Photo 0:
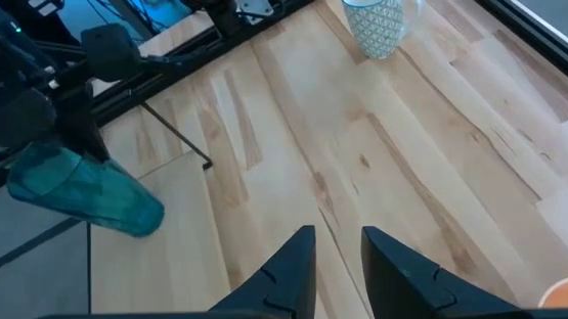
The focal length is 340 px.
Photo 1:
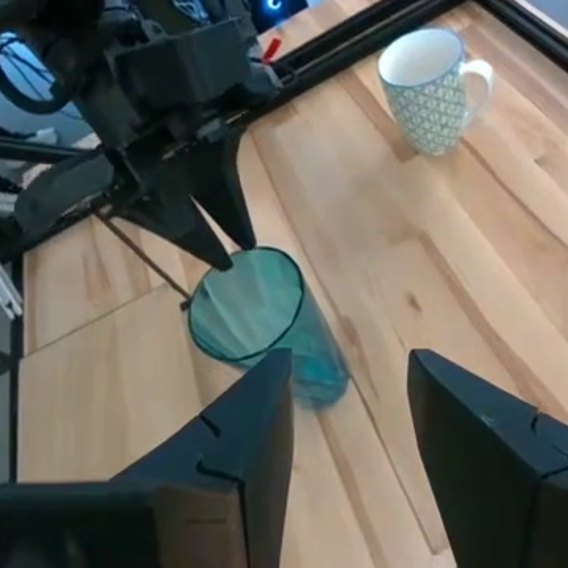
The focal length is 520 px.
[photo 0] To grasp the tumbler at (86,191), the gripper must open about 0.068 m.
